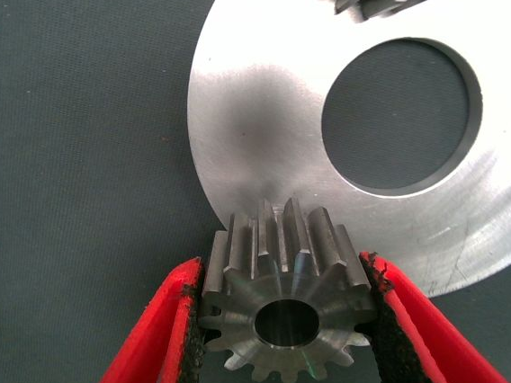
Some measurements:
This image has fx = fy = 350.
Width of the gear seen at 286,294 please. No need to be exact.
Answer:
4cm
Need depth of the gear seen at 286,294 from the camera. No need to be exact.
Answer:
8cm
